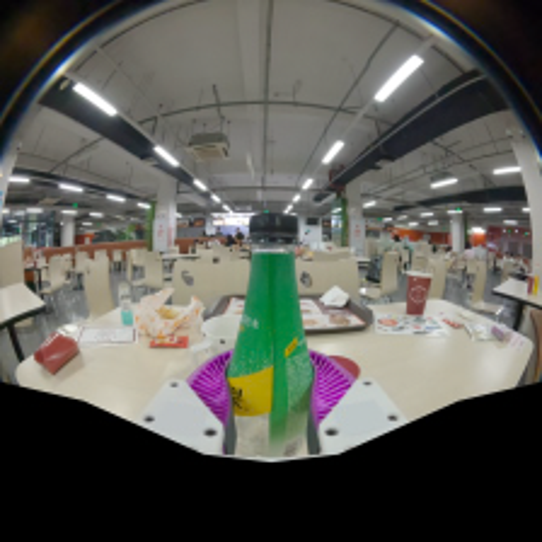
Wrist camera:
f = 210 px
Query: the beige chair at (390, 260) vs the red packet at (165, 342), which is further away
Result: beige chair
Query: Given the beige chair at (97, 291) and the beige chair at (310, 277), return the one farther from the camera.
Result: beige chair at (97, 291)
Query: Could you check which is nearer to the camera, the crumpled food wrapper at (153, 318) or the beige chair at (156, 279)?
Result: crumpled food wrapper
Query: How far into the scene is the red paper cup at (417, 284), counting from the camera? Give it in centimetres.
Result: 50
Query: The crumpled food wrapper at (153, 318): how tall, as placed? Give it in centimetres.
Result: 7
